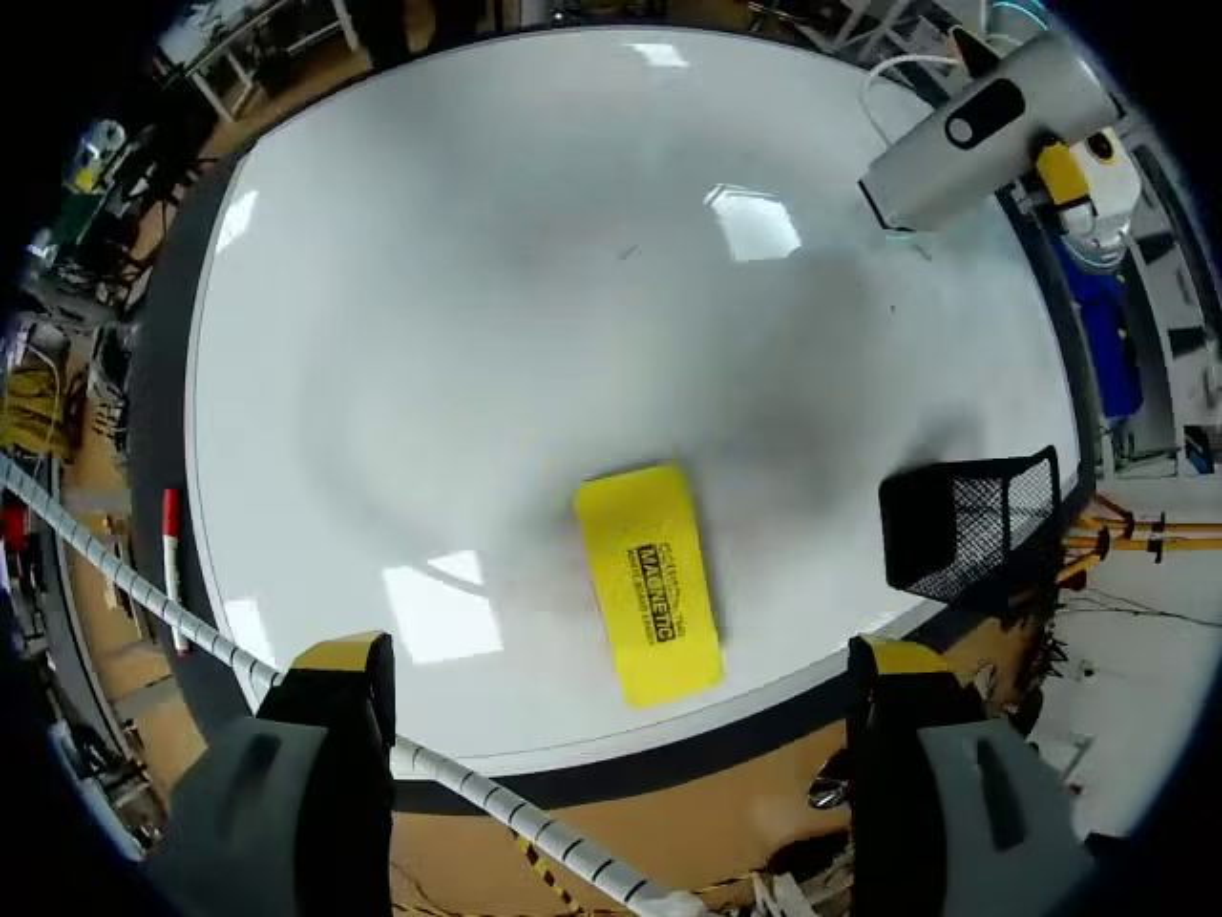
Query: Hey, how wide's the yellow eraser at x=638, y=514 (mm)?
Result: ~47 millimetres
